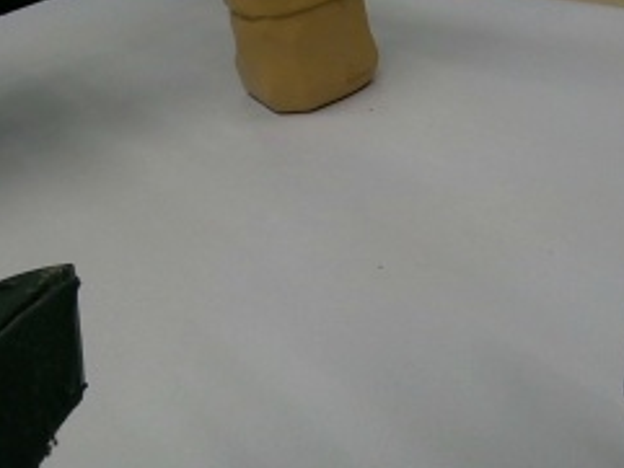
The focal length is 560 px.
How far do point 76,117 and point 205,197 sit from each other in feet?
0.496

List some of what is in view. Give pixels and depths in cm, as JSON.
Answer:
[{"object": "pouch", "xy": [306, 27], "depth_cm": 29.9}]

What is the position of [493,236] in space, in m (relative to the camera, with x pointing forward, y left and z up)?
(0.226, -0.072, -0.001)

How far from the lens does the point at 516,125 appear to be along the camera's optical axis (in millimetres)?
284

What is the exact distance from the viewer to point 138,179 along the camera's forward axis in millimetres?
300

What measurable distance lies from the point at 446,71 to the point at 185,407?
25.1 cm

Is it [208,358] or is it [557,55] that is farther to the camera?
[557,55]

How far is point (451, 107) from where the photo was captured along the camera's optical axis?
1.007ft

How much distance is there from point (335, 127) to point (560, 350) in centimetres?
17.2

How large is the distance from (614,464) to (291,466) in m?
0.089

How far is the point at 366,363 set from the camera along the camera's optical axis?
19.0 centimetres

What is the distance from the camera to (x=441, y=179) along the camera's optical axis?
0.852ft

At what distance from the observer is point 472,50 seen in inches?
13.94

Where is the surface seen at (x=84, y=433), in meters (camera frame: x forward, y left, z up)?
(0.185, 0.076, -0.067)

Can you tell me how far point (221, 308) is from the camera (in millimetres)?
220

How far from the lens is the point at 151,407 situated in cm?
18.9

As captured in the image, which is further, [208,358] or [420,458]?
[208,358]

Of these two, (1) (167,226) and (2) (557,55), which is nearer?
(1) (167,226)
